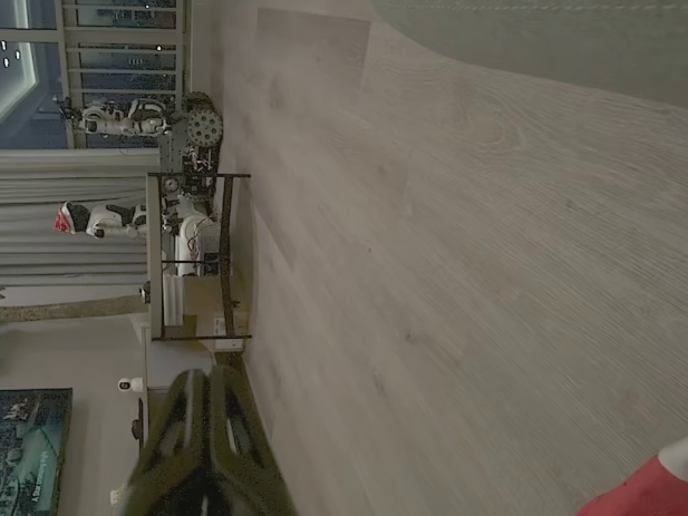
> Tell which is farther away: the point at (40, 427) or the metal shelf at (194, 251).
the metal shelf at (194, 251)
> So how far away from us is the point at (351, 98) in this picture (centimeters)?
129.8 cm
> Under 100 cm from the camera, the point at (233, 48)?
nope
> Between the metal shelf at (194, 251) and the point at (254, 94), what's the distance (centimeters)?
97.5 cm
